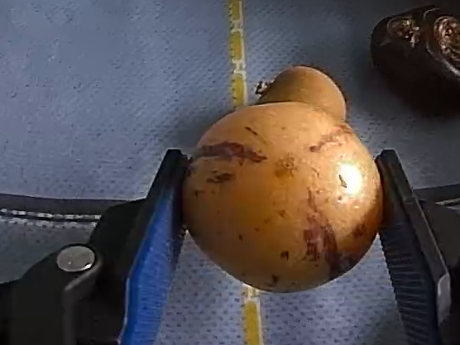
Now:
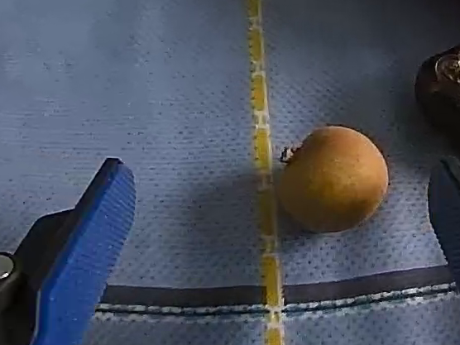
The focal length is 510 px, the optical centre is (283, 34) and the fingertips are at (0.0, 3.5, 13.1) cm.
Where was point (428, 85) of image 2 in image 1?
[381, 40]
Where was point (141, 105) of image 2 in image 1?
[135, 53]
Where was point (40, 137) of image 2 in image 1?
[43, 78]
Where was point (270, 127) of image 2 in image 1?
[246, 73]
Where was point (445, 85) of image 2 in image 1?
[395, 39]
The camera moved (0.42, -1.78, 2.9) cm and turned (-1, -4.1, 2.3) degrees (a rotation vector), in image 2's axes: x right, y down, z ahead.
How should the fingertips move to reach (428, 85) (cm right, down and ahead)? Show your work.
In image 1: (381, 40)
Lens distortion: small
Without the rotation = (381, 40) rotated by (1, 4.1, -2.3) degrees = (419, 26)
Disparity in y = 26 - 85 = -59 px
Pixels from centre = 26 - 34 = -8 px
Depth = (focal length * move down - pixels from centre * move ahead) / disparity = (510 * (-1.78) - (-8) * 2.9) / (-59) = (-907.8 - (-23.2)) / (-59) = -884.6 / (-59) = 15.0 cm
Right of the camera: about 4.4 cm
Down from the camera: about 1.6 cm
Offset = (right, down, depth) - fingertips = (4.4, 1.6, 15.0) - (0.0, 3.5, 13.1) = (4.4, -1.9, 1.9) cm
Between the fingers? no
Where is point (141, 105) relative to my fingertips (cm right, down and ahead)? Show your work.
In image 1: (135, 53)
Lens distortion: small
Without the rotation = (135, 53) rotated by (1, 4.1, -2.3) degrees = (175, 49)
Disparity in y = 49 - 105 = -56 px
Pixels from centre = 49 - 34 = 15 px
Depth = (focal length * move down - pixels from centre * move ahead) / disparity = (510 * (-1.78) - 15 * 2.9) / (-56) = (-907.8 - 43.5) / (-56) = -951.3 / (-56) = 17.0 cm
Right of the camera: about -4.9 cm
Down from the camera: about 2.5 cm
Offset = (right, down, depth) - fingertips = (-4.9, 2.5, 17.0) - (0.0, 3.5, 13.1) = (-4.9, -1.0, 3.9) cm
Between the fingers? no
